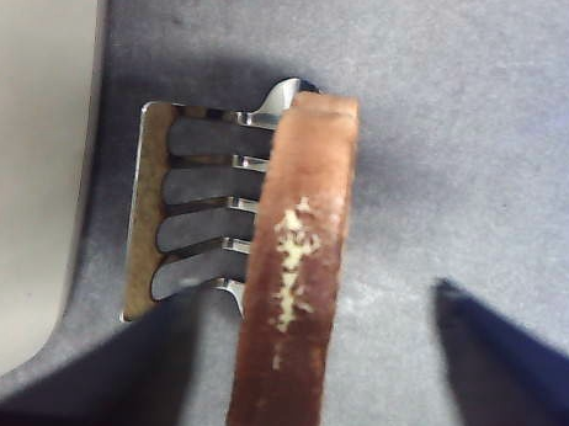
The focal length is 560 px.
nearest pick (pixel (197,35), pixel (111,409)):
Pixel (111,409).
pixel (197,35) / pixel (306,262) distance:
6.9 inches.
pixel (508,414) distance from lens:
3.7 inches.
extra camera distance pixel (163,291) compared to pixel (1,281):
2.3 inches.
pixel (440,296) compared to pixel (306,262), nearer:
Pixel (306,262).
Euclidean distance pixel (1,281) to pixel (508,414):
7.4 inches.
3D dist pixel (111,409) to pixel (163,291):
7.3 inches.
